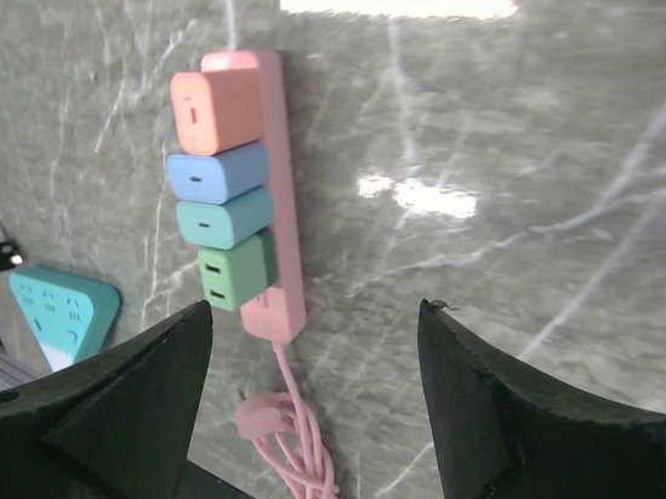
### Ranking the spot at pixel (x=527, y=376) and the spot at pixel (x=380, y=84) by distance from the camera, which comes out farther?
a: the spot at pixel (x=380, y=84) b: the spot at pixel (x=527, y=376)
a

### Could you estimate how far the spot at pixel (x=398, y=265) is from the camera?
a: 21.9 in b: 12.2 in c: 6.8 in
b

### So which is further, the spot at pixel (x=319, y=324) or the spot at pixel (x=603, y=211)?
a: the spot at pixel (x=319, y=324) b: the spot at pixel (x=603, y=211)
a

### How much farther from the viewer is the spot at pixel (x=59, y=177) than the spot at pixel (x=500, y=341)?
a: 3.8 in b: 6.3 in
b

